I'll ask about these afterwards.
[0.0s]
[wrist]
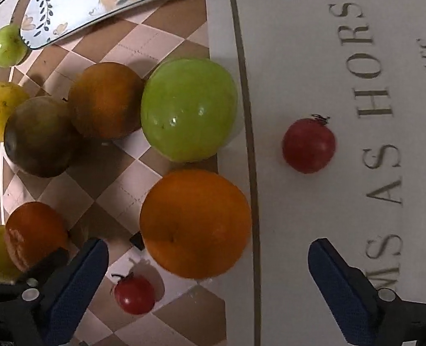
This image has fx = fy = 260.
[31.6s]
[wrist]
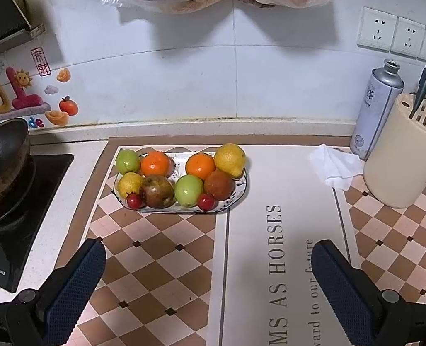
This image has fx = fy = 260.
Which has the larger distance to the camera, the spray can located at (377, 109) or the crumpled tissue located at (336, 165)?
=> the crumpled tissue
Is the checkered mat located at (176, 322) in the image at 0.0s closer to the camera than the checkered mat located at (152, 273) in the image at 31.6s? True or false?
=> true
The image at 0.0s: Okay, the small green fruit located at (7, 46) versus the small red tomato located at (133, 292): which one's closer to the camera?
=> the small red tomato
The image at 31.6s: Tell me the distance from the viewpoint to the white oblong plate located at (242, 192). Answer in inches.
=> 19.0 inches
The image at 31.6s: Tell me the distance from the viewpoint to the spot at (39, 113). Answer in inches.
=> 24.1 inches
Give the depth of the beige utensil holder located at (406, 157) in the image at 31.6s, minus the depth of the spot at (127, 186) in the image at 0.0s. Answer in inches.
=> 7.5 inches
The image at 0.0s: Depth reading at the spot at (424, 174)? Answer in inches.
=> 5.2 inches
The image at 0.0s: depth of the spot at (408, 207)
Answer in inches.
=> 5.3 inches
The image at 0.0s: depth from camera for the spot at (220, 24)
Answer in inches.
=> 6.7 inches
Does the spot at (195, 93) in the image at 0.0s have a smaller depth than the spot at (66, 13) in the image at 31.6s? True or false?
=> true
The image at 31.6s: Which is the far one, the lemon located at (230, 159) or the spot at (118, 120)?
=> the spot at (118, 120)
